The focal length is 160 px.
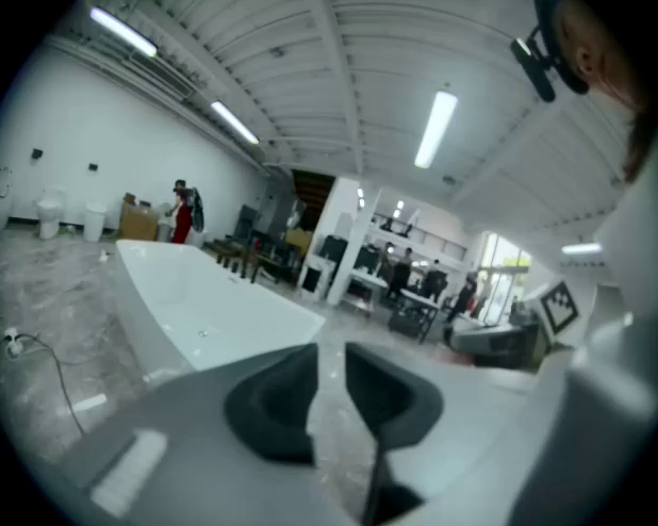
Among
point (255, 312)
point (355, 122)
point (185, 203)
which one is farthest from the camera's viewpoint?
point (185, 203)

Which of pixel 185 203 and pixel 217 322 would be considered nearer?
pixel 217 322

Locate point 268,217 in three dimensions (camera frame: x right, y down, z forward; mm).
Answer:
(-2078, -1570, 5254)

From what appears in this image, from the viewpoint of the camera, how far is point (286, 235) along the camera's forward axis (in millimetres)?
3475

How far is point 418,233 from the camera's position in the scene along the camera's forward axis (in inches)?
175.31

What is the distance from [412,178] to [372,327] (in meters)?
2.966

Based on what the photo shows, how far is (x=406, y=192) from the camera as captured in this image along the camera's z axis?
9.508 ft

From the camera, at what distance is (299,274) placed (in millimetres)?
3515

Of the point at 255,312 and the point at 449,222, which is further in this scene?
the point at 449,222

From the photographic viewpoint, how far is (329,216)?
3.733 metres

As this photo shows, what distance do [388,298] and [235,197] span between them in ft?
16.404

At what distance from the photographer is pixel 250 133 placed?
2340mm

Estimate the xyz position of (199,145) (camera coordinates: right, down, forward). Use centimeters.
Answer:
(-287.7, -263.1, 251.3)

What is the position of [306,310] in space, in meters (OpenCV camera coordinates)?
(-0.149, 0.309, 1.013)

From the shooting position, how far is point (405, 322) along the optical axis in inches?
112.92

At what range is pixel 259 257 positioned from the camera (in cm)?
325.6

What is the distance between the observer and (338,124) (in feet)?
6.825

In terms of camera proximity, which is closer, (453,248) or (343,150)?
(343,150)

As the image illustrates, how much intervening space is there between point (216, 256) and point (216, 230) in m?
1.169

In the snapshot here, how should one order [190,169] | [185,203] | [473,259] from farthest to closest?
[473,259] → [190,169] → [185,203]

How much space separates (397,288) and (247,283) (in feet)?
11.220

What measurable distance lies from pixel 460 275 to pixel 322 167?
4694 mm

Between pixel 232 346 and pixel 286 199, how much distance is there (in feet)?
12.027
